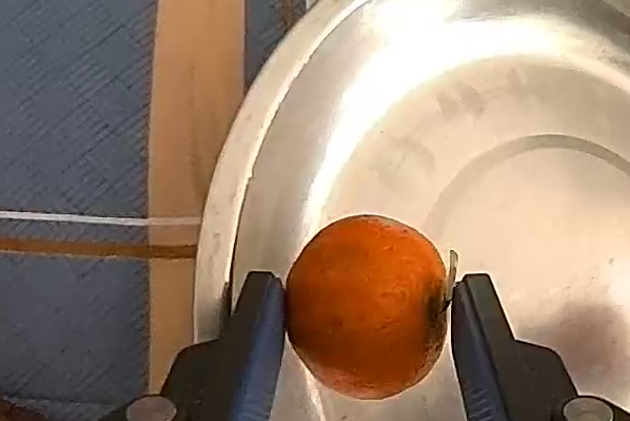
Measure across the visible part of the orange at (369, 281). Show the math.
Real span ≈ 3.7 cm
Endpoints: (354, 398), (378, 216)
Span in pixels = √((378 − 354)² + (398 − 216)²) = 184 px
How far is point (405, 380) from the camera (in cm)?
11.8
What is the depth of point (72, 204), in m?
0.153
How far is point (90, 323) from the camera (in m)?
0.145
